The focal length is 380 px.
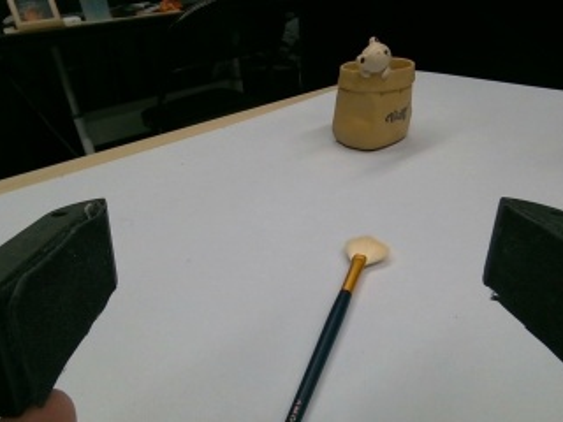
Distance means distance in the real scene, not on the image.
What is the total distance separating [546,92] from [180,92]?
52.71 inches

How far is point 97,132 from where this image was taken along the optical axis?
1573mm

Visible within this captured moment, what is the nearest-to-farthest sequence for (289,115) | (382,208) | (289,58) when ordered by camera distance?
(382,208), (289,115), (289,58)

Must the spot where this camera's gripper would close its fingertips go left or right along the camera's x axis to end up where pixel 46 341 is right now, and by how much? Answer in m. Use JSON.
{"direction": "left", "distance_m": 0.048}

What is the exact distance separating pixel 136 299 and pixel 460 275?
0.198 m

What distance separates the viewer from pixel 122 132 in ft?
5.377

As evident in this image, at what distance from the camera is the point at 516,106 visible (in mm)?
483

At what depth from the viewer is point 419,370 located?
17.9cm

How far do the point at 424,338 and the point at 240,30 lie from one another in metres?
1.129

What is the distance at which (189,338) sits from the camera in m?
0.204

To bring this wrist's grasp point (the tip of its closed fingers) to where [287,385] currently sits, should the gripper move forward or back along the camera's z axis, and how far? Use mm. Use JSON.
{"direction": "forward", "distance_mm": 63}

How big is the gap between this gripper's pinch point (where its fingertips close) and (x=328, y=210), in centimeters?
19.4

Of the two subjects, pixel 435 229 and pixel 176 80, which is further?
pixel 176 80

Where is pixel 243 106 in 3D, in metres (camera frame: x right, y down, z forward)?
(-0.130, -0.358, 1.303)

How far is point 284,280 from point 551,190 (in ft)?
0.761

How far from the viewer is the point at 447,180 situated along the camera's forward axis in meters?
0.334

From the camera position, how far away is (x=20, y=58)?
1448 mm

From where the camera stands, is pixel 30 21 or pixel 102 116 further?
pixel 102 116

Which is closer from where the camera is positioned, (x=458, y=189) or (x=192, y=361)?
(x=192, y=361)

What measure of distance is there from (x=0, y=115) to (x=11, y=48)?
3.063 ft

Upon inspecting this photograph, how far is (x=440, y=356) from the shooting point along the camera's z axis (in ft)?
0.609

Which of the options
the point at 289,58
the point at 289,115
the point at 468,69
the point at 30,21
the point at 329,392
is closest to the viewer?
the point at 329,392

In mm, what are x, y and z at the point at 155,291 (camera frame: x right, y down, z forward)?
(-79, 50, 238)

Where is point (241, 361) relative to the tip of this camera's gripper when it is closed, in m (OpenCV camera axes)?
(-0.027, 0.067, 0.076)

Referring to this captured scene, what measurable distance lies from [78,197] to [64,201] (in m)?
0.012

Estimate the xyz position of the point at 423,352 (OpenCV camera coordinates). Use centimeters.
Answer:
(6.9, 6.9, 18.7)

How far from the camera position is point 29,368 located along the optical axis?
0.199 feet
